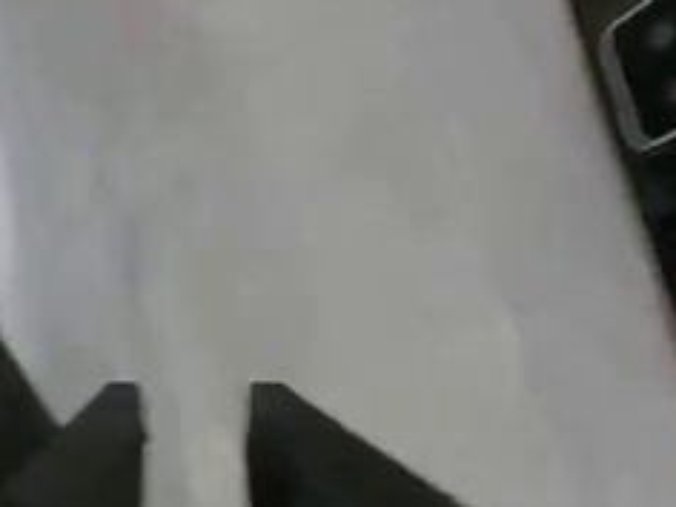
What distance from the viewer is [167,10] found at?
293 mm

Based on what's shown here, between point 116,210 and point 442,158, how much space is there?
0.106m

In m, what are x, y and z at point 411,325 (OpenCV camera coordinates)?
(0.020, 0.021, 0.290)

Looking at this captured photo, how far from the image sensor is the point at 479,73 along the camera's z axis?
0.324 metres

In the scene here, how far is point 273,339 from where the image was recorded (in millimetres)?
274

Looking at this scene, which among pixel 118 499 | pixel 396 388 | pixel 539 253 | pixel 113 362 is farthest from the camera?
pixel 539 253

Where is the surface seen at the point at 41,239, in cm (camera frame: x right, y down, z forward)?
(-8.5, -0.4, 25.8)

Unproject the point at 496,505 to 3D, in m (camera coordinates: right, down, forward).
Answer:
(0.044, 0.073, 0.283)

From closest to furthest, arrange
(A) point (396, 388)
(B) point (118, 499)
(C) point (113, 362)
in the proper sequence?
(B) point (118, 499), (C) point (113, 362), (A) point (396, 388)

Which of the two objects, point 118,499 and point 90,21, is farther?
point 90,21

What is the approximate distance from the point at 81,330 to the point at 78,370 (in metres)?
0.012

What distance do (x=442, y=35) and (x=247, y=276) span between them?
0.109m

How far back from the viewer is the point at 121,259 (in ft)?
0.869

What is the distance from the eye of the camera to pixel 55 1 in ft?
0.922

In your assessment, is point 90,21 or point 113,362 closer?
point 113,362

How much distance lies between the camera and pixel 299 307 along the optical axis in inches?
11.00

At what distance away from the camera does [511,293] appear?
30.4 centimetres

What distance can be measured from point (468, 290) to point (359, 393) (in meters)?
0.049

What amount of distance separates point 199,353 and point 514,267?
104mm

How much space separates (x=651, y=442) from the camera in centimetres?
30.6

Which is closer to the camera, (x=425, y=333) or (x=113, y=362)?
(x=113, y=362)

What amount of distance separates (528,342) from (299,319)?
0.072 meters

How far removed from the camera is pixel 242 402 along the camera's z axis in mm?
265
